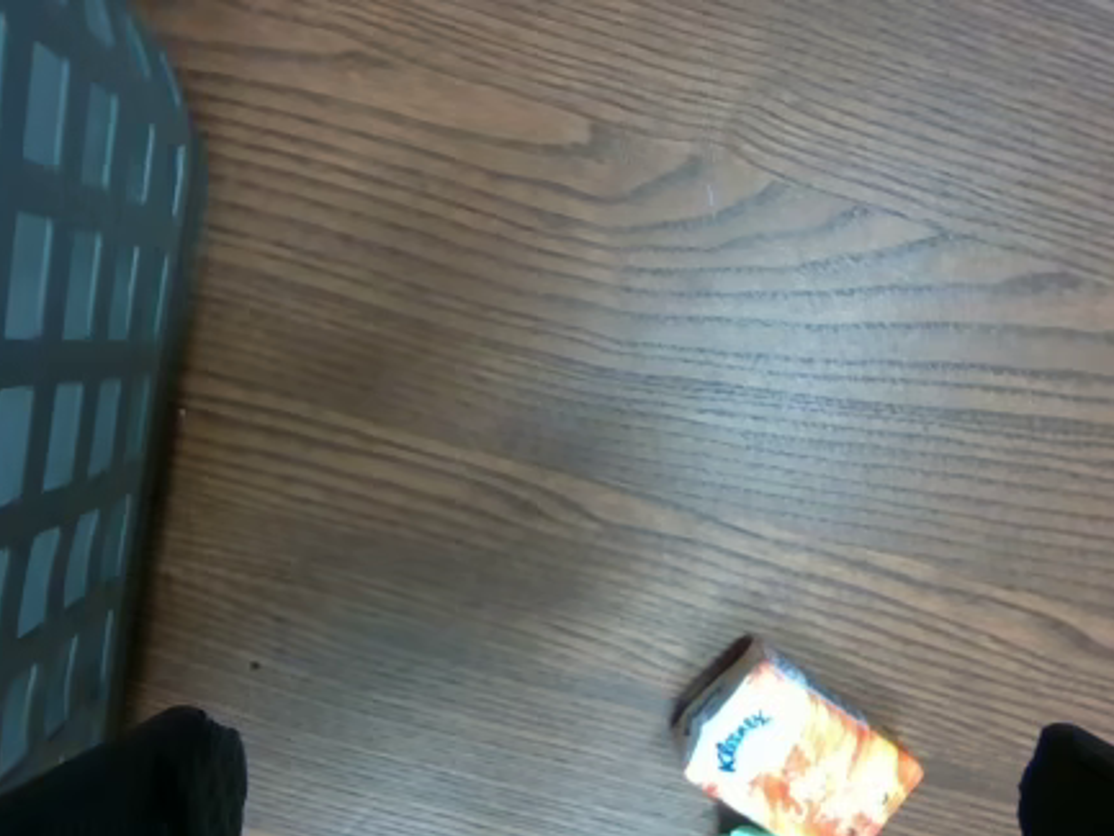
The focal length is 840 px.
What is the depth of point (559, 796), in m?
0.319
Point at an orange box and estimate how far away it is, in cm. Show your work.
Pixel: (788, 757)
Opposite edges: (698, 689), (881, 827)
Apparent span = √((881 - 698)² + (827 - 689)²) = 229 px
Real span ≈ 8.1 cm
Depth = focal length · real span / apparent span = 840 · 8.1 / 229 = 29.7 cm
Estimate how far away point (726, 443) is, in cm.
30.7
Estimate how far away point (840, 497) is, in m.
0.311
